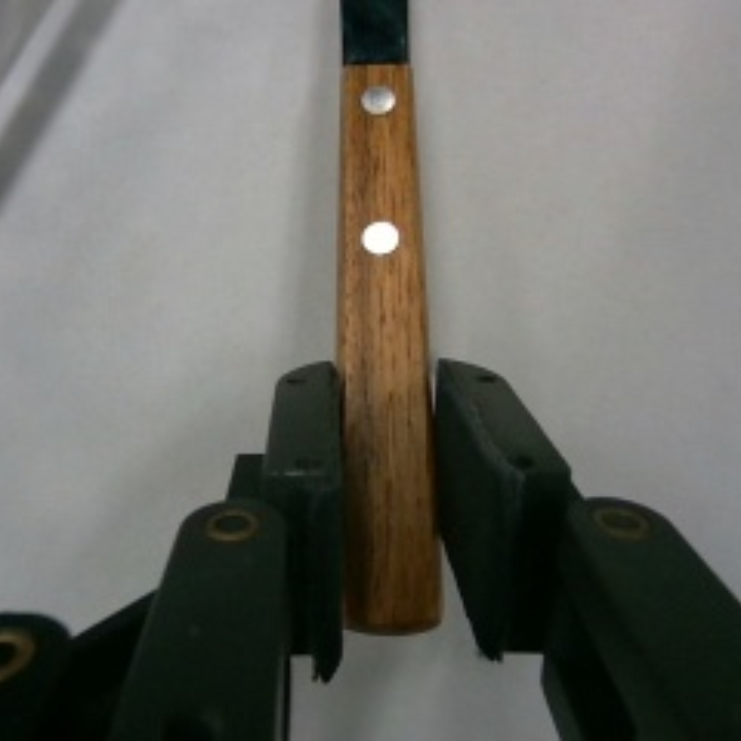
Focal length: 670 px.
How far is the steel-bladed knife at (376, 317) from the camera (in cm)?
9.0
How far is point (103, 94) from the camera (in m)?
0.14
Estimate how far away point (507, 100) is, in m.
0.14
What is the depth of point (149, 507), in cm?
11.8
